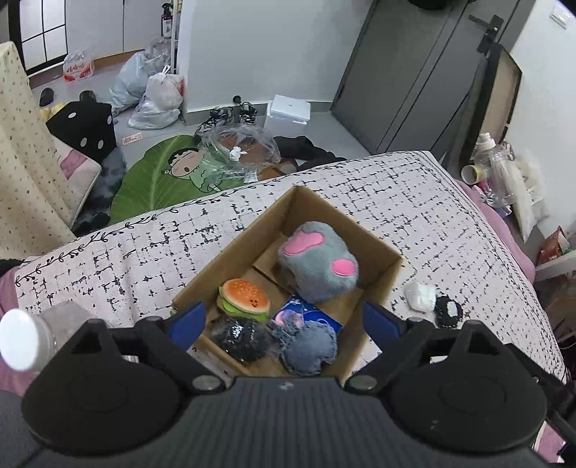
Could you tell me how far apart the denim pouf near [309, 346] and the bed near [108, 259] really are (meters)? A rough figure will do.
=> 0.26m.
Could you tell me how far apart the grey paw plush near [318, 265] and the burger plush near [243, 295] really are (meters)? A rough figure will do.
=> 0.08m.
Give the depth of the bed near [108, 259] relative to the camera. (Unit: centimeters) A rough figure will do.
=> 28cm.
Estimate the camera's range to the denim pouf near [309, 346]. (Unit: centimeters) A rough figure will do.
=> 25cm.
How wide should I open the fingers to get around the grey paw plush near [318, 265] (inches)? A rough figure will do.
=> 3in.
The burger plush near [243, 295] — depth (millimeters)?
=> 266mm.
